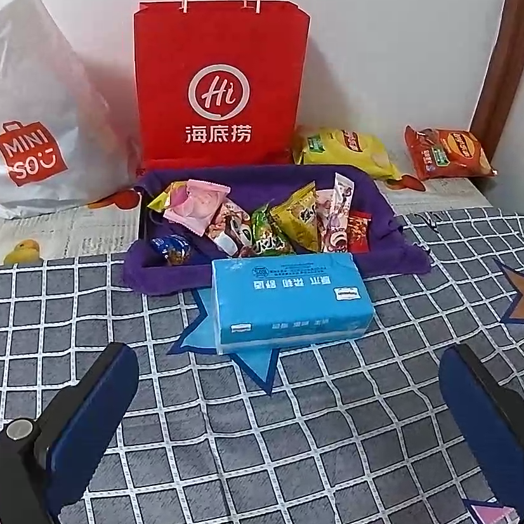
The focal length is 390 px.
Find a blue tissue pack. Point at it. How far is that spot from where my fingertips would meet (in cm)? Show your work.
Where the fingertips would meet: pixel (287, 340), depth: about 13.1 cm
Blue tissue pack: pixel (297, 301), depth: about 37.3 cm
Forward = object depth - fingertip depth = 37.3 - 13.1 = 24.2 cm
Right of the fingertips: about 0.9 cm
Down from the fingertips: about 2.5 cm
Distance = sqrt(forward^2 + right^2 + down^2) = sqrt(24.2^2 + 0.9^2 + 2.5^2) = 24.3 cm
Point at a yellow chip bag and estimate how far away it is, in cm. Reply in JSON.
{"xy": [294, 217], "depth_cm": 45.8}
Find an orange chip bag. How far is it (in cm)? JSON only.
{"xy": [438, 151], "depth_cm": 70.0}
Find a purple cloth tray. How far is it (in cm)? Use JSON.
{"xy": [255, 186], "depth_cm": 59.0}
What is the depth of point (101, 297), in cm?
40.3
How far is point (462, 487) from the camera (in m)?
0.291
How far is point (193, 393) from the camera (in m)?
0.343
